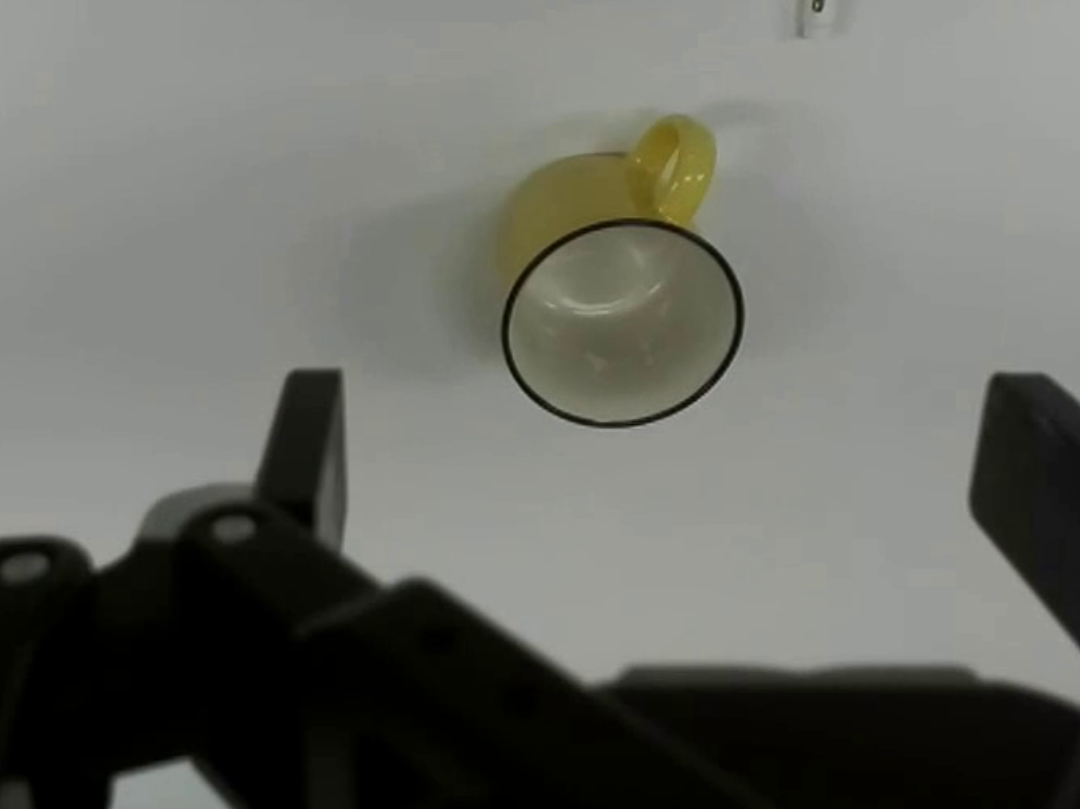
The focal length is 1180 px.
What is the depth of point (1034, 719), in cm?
9.3
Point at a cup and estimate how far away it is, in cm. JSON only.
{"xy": [623, 289], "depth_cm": 55.2}
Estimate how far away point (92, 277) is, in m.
0.549
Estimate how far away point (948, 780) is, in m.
0.085
